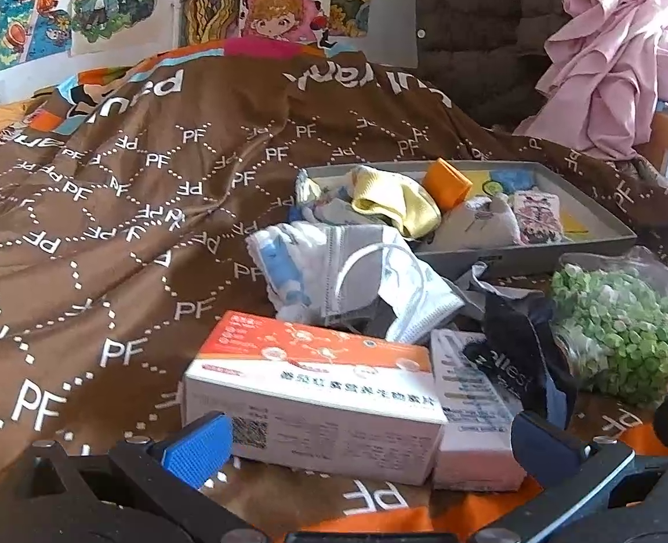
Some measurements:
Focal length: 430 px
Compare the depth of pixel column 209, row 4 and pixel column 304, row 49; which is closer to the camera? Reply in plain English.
That's pixel column 304, row 49.
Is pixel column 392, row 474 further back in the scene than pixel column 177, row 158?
no
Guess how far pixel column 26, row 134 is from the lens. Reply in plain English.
It's roughly 64.9 centimeters from the lens.
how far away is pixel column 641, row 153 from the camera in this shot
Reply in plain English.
Pixel column 641, row 153 sits about 57.4 centimeters away.
